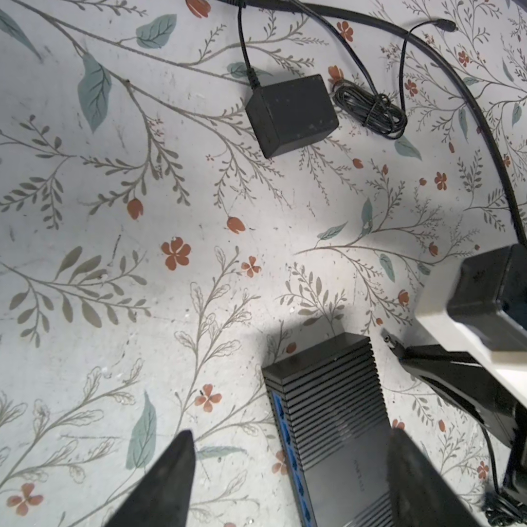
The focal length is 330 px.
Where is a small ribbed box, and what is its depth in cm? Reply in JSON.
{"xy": [324, 385], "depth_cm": 19.1}
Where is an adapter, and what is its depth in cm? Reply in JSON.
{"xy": [291, 113], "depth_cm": 20.2}
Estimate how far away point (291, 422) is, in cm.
18.1
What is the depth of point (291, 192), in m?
0.23
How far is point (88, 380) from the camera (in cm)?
16.3
